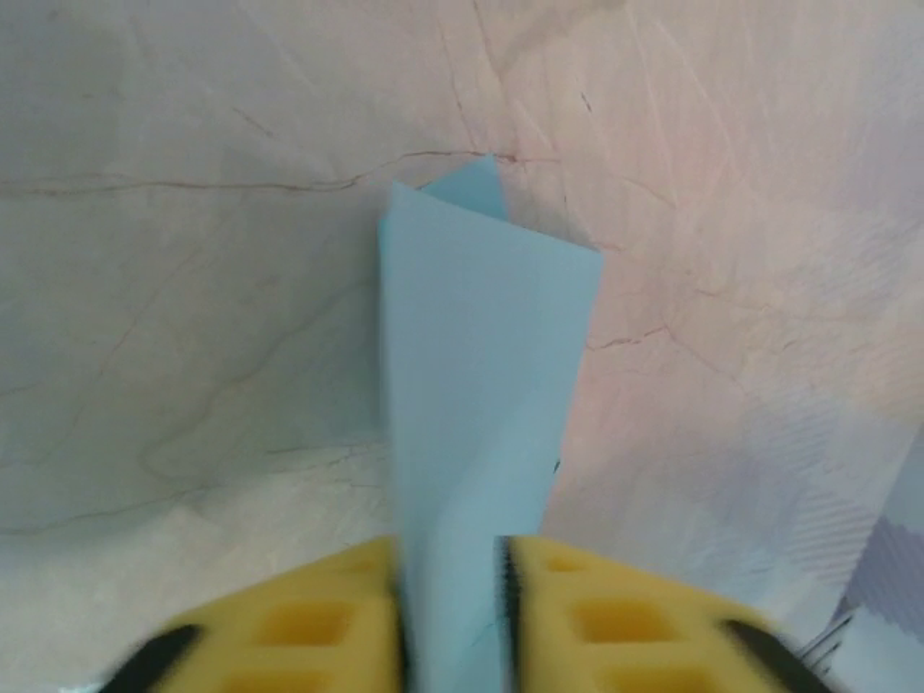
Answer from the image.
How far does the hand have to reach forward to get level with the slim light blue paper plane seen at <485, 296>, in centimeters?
The slim light blue paper plane seen at <485, 296>: 4.8 centimeters.
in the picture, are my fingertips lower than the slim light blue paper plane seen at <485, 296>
Yes.
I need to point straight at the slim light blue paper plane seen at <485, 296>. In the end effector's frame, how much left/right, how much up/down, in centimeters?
The in-plane displacement from the gripper axis to the slim light blue paper plane seen at <485, 296> amounts to 0.6 centimeters to the right and 2.8 centimeters up.
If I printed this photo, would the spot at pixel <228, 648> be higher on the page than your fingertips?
No.
